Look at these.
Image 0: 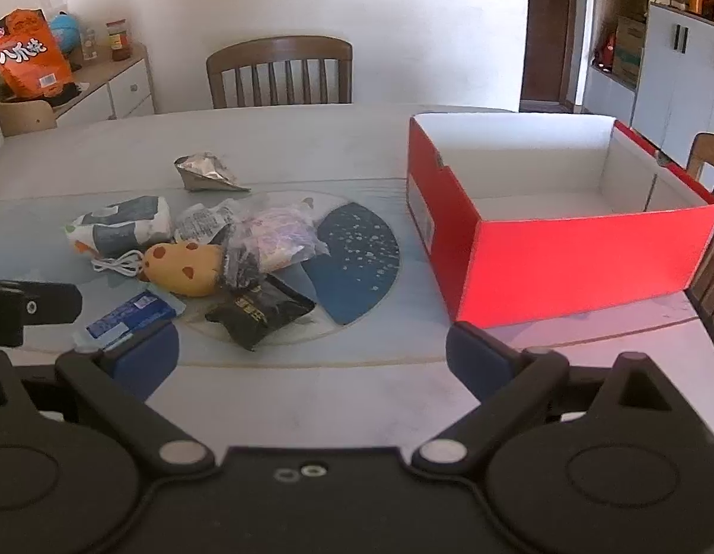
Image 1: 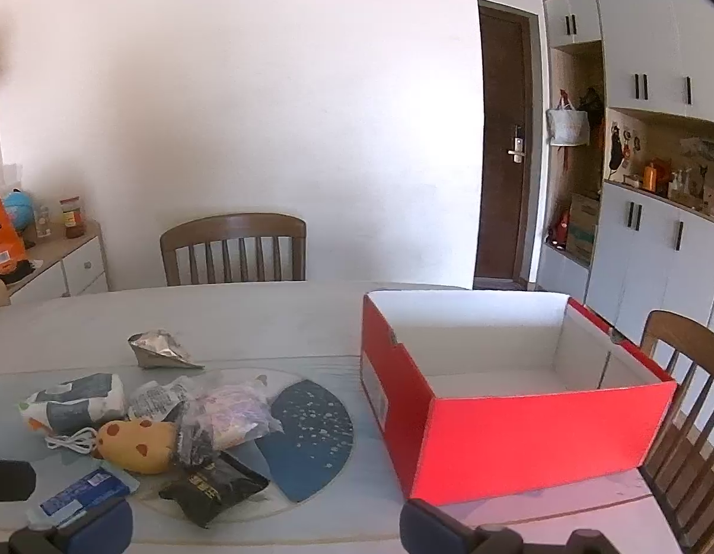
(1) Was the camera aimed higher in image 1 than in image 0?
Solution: yes
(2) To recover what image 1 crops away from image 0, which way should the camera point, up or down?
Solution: down
